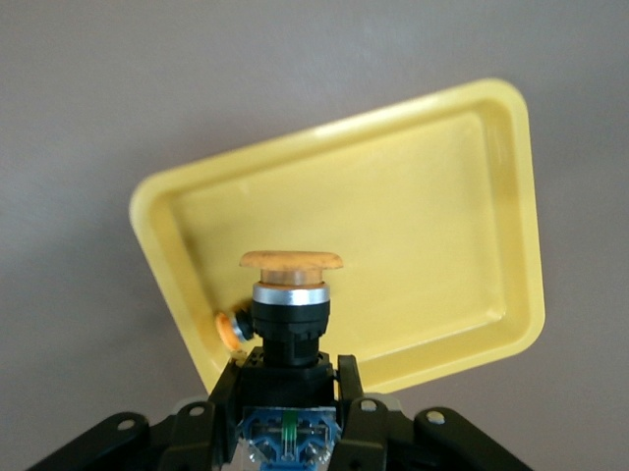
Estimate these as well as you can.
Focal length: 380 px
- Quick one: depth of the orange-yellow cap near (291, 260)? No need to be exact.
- approximately 14 centimeters
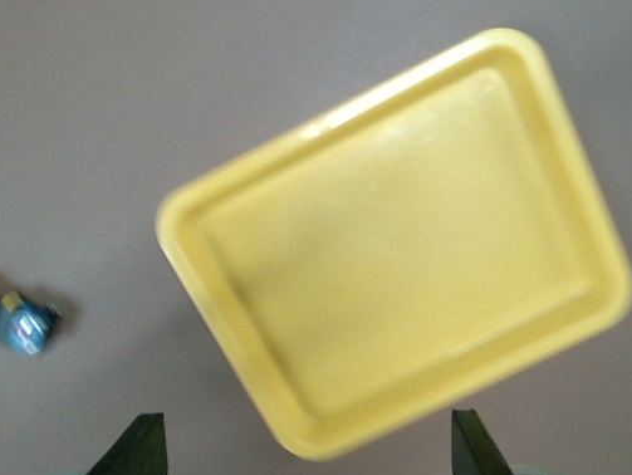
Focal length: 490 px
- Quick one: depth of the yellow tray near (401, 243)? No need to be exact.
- approximately 42 centimeters
